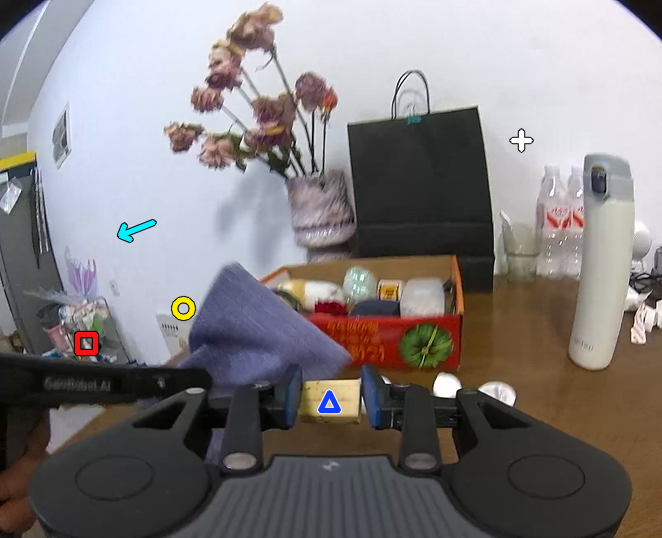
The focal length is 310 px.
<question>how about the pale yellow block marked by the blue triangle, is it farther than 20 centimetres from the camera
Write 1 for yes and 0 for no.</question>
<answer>0</answer>
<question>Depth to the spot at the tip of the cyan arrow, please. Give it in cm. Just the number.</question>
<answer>110.2</answer>
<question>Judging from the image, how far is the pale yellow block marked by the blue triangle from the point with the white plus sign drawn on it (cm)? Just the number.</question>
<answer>60.4</answer>
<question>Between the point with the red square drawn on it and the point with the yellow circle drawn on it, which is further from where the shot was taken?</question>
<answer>point with the red square drawn on it</answer>
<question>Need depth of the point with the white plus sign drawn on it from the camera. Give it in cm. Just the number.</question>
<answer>45.4</answer>
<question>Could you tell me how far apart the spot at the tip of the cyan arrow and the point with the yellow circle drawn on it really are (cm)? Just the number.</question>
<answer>48.4</answer>
